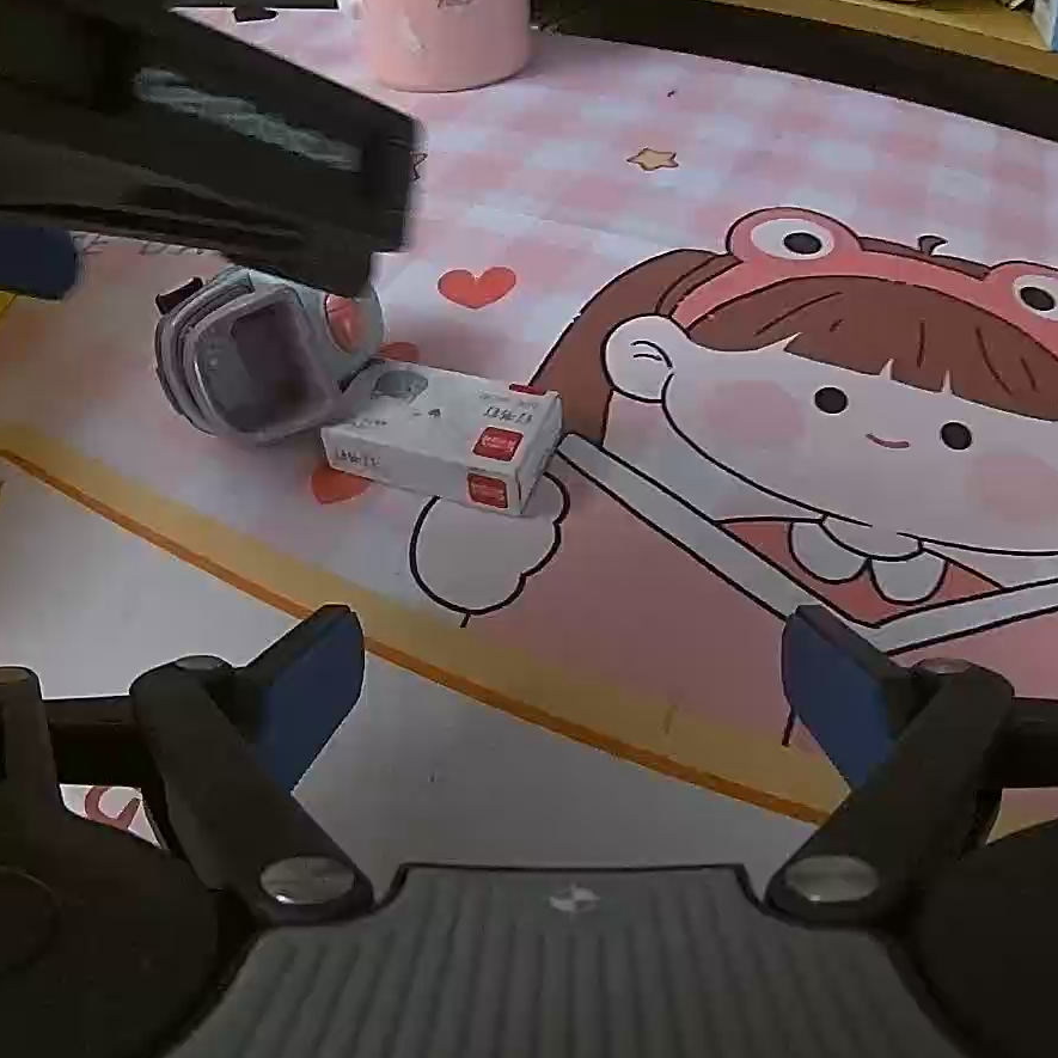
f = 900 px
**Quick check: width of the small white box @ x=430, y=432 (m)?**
~0.033 m

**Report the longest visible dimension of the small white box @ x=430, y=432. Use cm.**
~5.2 cm

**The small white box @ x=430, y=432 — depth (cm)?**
~21.8 cm

